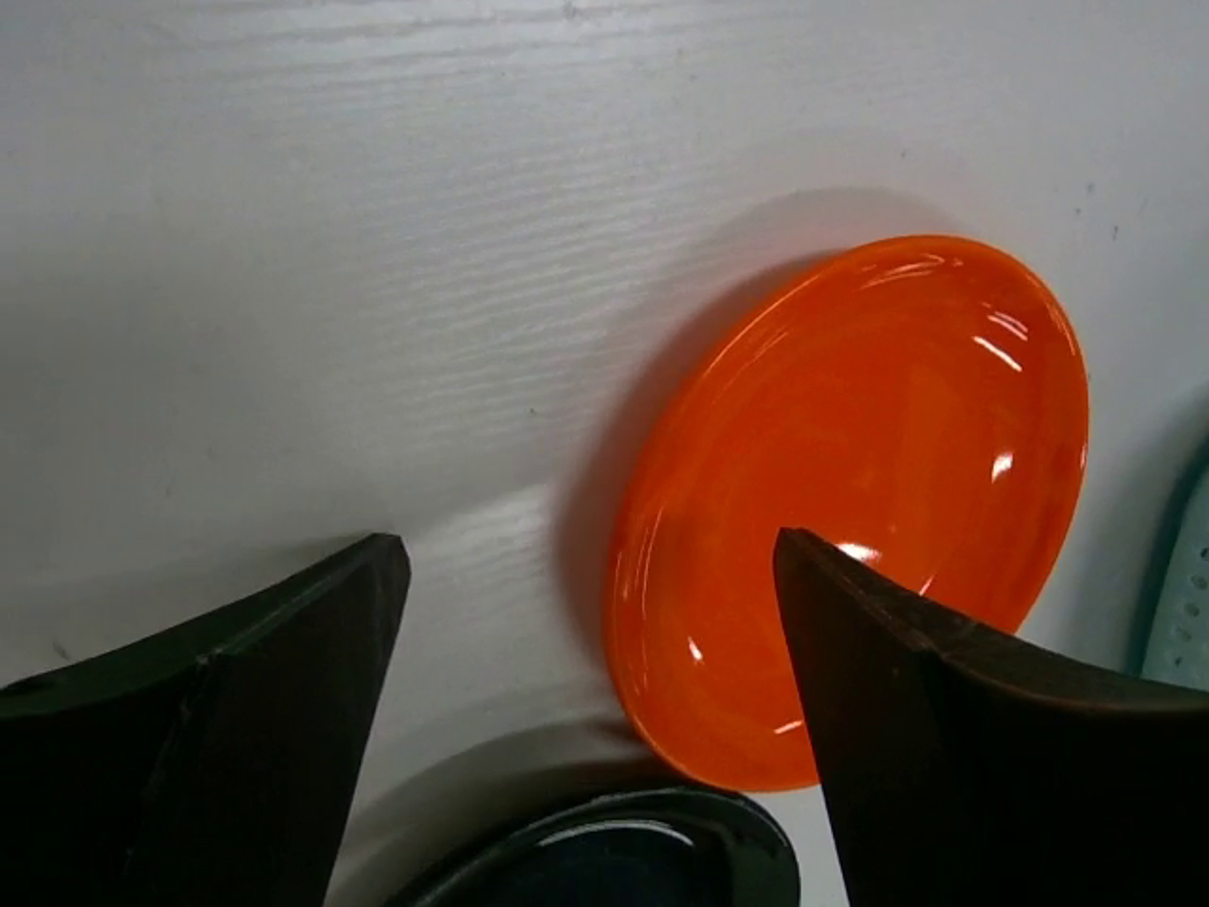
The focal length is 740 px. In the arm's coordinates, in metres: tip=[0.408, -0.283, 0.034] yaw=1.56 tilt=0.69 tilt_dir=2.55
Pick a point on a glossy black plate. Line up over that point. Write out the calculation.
Glossy black plate: pixel (669, 845)
Spot straight below the gripper: (550, 513)
Offset right in the image ~ 0.030 m
Offset up in the image ~ -0.105 m
Image right, in the arm's axes = (cos(yaw), sin(yaw)) = (cos(1.56), sin(1.56)) = (0.011, 1.000)
Image up, in the arm's axes = (-sin(yaw), cos(yaw)) = (-1.000, 0.011)
Move = offset right * image right + offset up * image up = 0.030 * (0.011, 1.000) + (-0.105) * (-1.000, 0.011) = (0.105, 0.029) m
Goal = tip + move = (0.408, -0.283) + (0.105, 0.029) = (0.513, -0.254) m
Distance to move = sqrt(0.105**2 + 0.029**2) = 0.109 m
Lined up before moving (within 0.02 m)? 0.109 >= 0.02, so no
